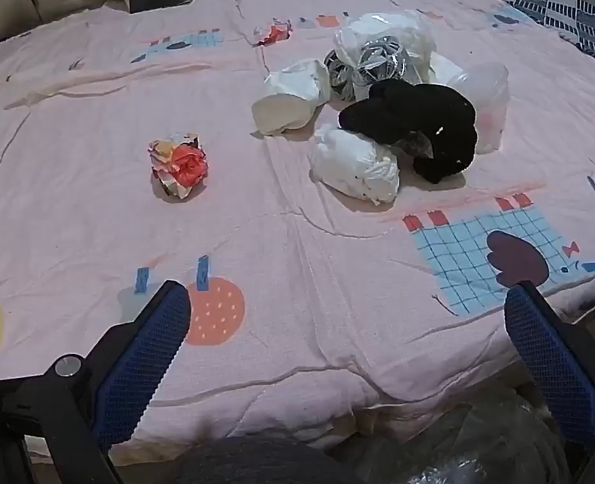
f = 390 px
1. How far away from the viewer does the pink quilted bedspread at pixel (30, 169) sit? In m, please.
0.335
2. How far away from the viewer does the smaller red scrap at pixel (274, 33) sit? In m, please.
0.439
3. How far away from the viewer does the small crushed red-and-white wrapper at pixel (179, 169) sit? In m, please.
0.279
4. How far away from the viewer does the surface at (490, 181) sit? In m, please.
0.290
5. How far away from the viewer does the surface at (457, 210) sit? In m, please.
0.271
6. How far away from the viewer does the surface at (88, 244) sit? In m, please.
0.268
